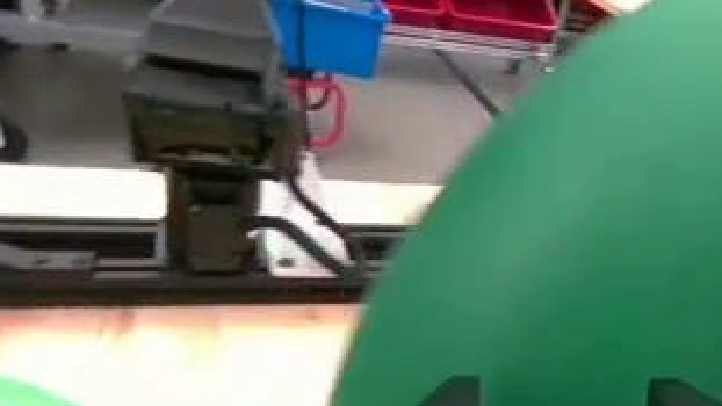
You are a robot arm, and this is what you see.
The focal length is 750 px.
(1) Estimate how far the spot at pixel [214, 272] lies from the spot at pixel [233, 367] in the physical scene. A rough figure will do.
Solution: roughly 7 cm
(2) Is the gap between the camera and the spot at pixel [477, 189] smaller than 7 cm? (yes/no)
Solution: no
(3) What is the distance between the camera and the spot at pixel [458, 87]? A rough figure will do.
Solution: roughly 353 cm
